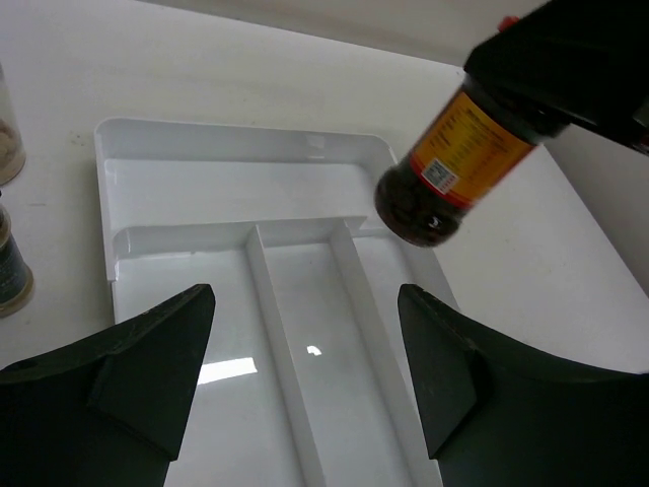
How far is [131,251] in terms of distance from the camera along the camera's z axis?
278 mm

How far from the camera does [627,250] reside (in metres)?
0.609

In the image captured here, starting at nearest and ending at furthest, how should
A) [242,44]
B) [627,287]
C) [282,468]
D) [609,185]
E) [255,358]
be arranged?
[282,468] < [255,358] < [242,44] < [627,287] < [609,185]

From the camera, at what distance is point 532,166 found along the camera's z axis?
0.601 metres

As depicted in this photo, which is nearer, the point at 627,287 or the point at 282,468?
the point at 282,468

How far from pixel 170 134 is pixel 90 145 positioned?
0.067 meters

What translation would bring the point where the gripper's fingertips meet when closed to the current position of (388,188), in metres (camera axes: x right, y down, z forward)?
(0.051, -0.056, 0.104)

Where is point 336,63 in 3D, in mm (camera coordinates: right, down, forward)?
(26, -248, 526)

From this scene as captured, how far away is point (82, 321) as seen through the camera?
0.838ft

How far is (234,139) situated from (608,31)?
0.270m

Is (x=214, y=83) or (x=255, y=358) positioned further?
(x=214, y=83)

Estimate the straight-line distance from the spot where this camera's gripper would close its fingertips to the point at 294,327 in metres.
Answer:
0.165

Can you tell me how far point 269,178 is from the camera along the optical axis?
1.237 ft

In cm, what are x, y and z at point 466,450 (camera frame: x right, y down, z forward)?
(3.2, 4.3, 8.4)

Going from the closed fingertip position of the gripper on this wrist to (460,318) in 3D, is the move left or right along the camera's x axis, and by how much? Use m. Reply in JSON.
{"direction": "right", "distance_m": 0.043}

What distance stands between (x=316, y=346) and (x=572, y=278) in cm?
37.8

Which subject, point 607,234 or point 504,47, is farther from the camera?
point 607,234

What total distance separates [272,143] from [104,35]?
0.205 meters

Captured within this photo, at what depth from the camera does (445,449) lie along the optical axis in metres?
0.097

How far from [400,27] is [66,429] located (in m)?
0.669

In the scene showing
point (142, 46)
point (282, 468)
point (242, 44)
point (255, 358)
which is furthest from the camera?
point (242, 44)

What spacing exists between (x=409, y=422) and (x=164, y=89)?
1.208ft

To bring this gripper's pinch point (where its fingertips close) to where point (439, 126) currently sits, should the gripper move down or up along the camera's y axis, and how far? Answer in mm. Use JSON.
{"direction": "up", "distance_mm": 86}

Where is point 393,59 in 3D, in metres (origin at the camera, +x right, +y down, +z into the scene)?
(0.116, -0.287, 0.595)

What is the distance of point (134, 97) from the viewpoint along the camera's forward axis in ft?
1.193

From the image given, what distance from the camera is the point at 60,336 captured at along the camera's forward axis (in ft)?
0.808

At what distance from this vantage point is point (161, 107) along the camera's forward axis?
0.371m
